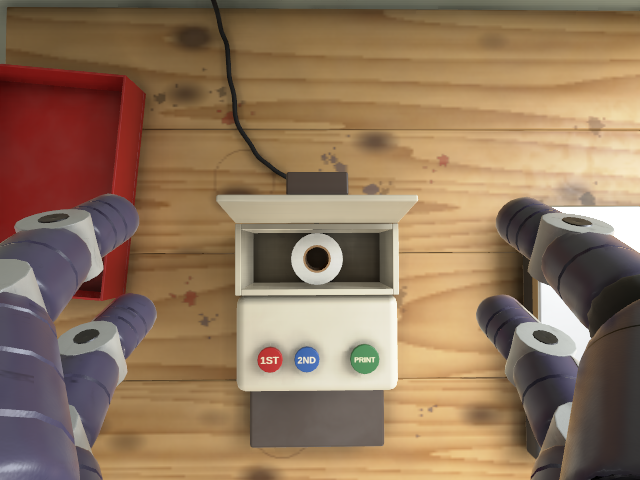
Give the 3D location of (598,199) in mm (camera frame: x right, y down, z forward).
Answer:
(362, -53, 469)

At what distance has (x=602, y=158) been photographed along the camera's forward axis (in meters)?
0.470

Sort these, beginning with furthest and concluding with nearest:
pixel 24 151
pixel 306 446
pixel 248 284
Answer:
pixel 24 151 → pixel 306 446 → pixel 248 284

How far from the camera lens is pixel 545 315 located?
1.356 ft

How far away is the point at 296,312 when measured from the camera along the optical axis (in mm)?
350

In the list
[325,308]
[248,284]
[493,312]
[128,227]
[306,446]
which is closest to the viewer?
[128,227]

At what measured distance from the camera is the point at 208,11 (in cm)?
46.8

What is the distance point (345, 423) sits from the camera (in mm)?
426

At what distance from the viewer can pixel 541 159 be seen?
46.9cm

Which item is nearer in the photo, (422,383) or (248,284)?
(248,284)

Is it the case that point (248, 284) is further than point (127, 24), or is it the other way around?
point (127, 24)

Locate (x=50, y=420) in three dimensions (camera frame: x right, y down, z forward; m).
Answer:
(-0.049, 0.033, 0.066)

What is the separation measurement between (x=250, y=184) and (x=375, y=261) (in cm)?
18.6

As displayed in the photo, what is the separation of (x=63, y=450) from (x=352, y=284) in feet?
1.124

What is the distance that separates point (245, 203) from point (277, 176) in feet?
0.604

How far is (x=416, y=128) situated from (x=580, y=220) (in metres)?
0.346

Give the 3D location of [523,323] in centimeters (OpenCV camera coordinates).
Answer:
(10.3, 4.2, 18.3)

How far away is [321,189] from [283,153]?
19.7cm

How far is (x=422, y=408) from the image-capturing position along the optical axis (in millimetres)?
458

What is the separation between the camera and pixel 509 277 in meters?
0.464

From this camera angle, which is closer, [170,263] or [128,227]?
[128,227]

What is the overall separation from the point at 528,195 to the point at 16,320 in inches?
20.42

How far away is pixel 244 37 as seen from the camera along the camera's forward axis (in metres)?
0.468
